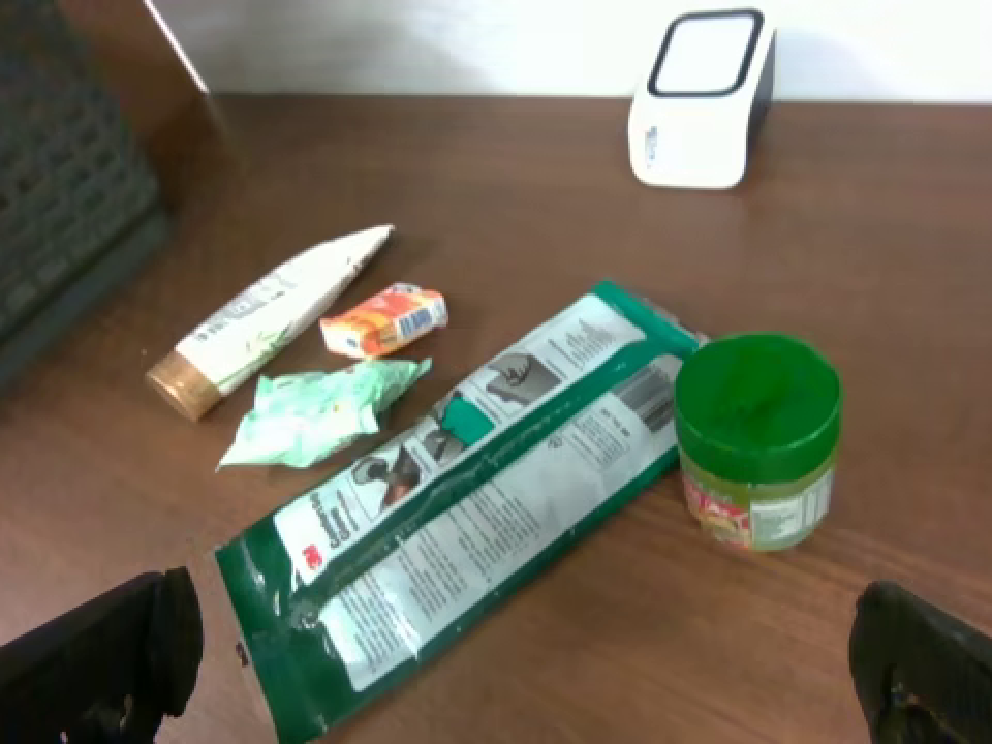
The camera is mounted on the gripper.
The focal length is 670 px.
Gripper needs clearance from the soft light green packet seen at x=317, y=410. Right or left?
right

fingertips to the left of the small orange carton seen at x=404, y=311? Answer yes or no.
no

